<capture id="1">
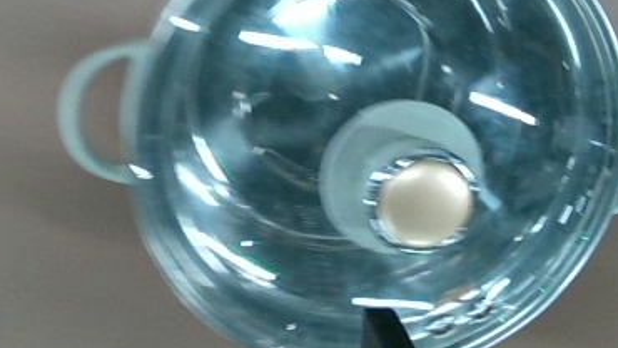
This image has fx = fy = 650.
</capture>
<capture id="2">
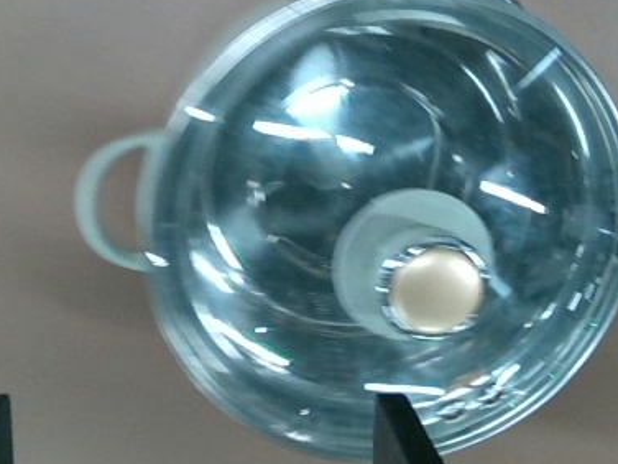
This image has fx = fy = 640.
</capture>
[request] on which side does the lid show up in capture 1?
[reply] right
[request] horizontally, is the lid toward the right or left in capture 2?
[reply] right
